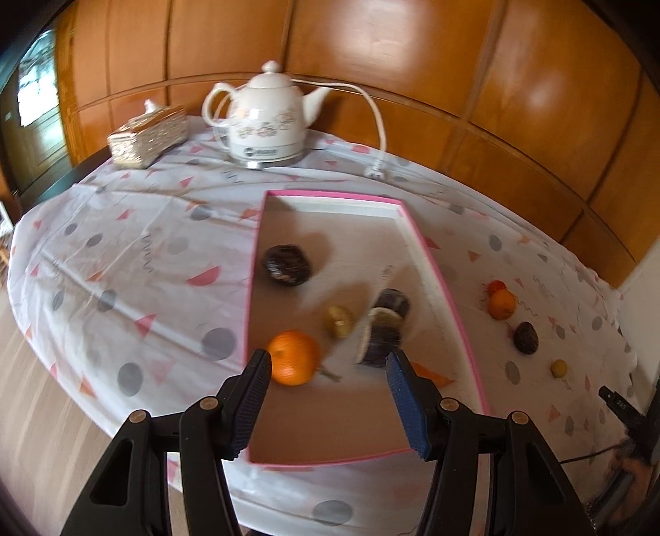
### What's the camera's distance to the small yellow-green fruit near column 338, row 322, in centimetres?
20

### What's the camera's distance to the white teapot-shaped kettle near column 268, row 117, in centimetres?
33

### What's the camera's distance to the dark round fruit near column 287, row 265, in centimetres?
23

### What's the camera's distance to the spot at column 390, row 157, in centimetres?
46

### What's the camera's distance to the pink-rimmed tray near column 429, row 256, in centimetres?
27

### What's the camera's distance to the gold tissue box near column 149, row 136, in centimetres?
35

